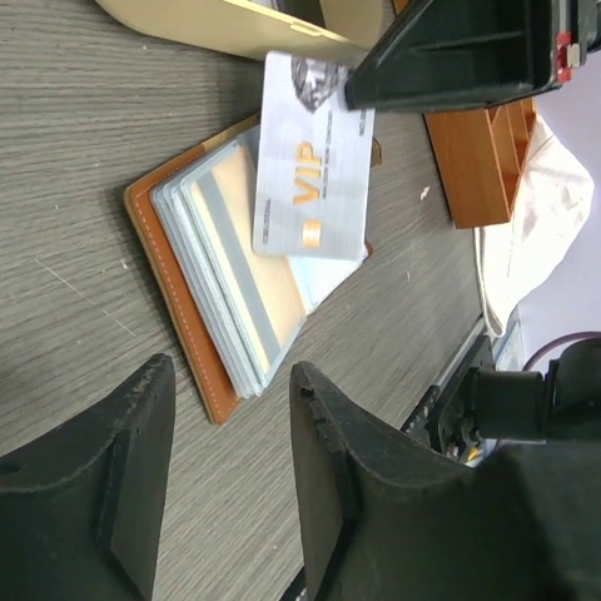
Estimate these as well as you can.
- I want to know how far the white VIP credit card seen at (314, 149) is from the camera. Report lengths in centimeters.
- About 23.6 centimeters
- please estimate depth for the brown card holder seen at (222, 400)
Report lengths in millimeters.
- About 221 millimeters
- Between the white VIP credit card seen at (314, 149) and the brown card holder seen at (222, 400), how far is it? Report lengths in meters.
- About 0.115 meters
